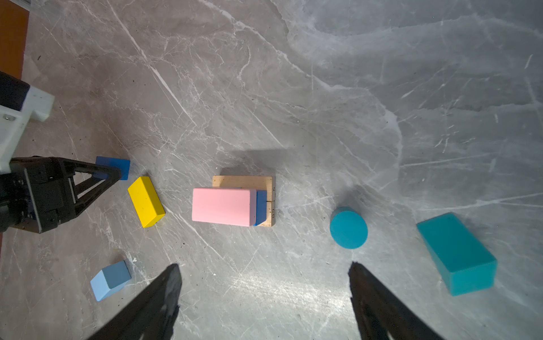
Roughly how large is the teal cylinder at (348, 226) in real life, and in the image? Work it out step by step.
True span ≈ 2.9 cm
Edge pixels: (335, 241), (360, 215)
Apparent span = √((360 - 335)² + (241 - 215)²) = 36 px
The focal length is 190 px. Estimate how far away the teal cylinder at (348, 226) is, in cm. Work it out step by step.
Depth = focal length · true span / apparent span = 190 · 2.9 / 36 = 15.3 cm
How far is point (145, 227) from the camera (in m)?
0.260
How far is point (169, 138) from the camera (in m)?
0.275
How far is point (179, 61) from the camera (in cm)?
28.0
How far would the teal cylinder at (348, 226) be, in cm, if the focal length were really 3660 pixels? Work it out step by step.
Depth = focal length · true span / apparent span = 3660 · 2.9 / 36 = 294.8 cm
